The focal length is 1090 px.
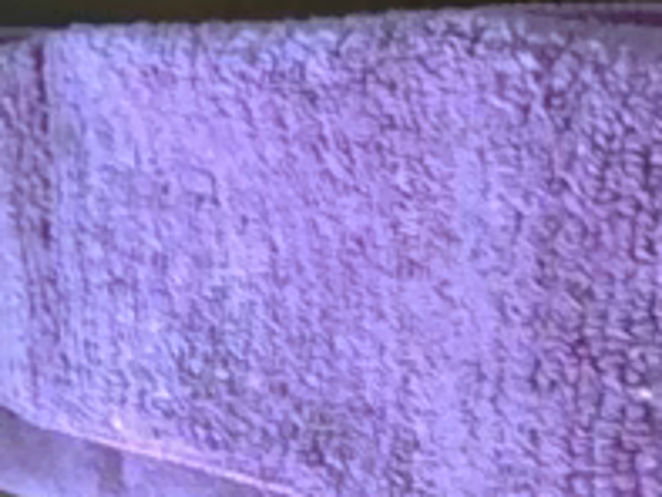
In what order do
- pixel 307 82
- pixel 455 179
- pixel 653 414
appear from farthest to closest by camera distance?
pixel 307 82, pixel 455 179, pixel 653 414

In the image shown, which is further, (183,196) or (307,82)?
(183,196)

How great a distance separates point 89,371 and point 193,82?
0.07 meters

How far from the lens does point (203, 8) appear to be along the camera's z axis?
23.1 centimetres

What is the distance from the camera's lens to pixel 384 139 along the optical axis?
0.16 metres

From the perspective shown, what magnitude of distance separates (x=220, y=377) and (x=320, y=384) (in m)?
0.03

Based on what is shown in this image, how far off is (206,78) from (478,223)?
62mm

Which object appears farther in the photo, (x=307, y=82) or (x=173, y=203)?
(x=173, y=203)

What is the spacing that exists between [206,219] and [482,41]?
0.07m

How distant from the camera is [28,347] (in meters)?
0.24

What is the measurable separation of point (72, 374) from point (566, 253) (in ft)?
0.42

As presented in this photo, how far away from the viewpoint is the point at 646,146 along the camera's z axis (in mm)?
121

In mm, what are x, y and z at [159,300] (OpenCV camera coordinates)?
(-29, 10, 209)

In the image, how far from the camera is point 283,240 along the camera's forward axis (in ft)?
0.59

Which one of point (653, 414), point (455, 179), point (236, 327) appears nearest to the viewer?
point (653, 414)

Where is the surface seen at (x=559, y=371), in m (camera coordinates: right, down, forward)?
(0.029, 0.015, 0.135)

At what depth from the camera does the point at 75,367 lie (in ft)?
0.76

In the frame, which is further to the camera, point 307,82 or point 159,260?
point 159,260

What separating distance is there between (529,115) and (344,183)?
0.130ft

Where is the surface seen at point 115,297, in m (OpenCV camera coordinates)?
(-0.038, 0.009, 0.218)

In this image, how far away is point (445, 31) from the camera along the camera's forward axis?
14.6 cm

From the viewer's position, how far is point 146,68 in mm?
198

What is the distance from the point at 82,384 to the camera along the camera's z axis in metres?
0.23
